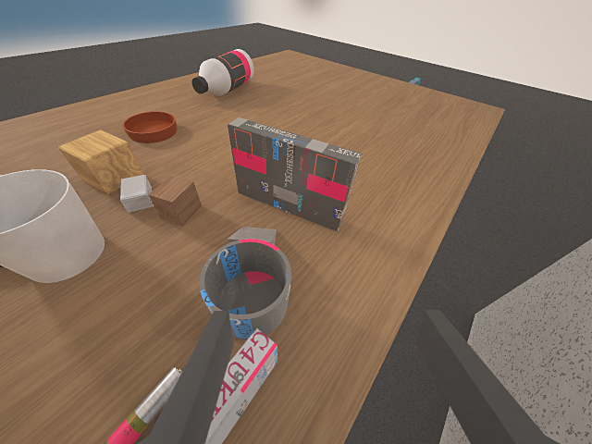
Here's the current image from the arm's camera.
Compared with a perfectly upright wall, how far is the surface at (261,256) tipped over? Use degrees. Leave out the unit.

2

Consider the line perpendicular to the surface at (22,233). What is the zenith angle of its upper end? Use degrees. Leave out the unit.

85

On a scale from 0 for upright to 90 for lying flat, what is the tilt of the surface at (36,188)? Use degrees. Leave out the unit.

6

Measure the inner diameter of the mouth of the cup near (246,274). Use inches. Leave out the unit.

2.5

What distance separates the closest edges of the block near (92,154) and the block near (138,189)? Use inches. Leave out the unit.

0.6

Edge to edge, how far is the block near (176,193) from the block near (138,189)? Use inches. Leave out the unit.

0.8

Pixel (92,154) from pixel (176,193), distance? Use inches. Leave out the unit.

4.7

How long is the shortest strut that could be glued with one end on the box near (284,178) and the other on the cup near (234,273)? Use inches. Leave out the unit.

3.4

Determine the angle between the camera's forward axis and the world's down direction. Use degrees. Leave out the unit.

42

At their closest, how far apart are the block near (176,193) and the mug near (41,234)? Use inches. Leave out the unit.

2.1

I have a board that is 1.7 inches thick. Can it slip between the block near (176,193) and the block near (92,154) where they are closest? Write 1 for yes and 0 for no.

1

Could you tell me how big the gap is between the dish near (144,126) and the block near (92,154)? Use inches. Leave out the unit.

2.2

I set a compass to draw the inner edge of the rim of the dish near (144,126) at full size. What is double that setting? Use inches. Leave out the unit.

3.0

